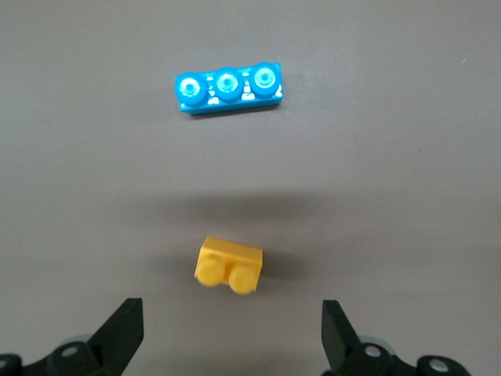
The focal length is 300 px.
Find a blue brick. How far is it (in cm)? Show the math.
Location: (227, 89)
Opposite edges: (176, 94), (281, 82)
Size in the image = √((281 - 176)² + (94 - 82)²) = 106 px
Actual size ≈ 9.0 cm
Distance = focal length · actual size / size in the image = 300 · 9.0 / 106 = 25.5 cm
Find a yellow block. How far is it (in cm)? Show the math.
Location: (227, 262)
Opposite edges: (198, 259), (259, 273)
Size in the image = √((259 - 198)² + (273 - 259)²) = 63 px
Actual size ≈ 6.1 cm
Distance = focal length · actual size / size in the image = 300 · 6.1 / 63 = 29.0 cm
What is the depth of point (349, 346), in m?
0.113
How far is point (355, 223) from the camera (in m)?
0.329
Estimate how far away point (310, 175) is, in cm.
31.9
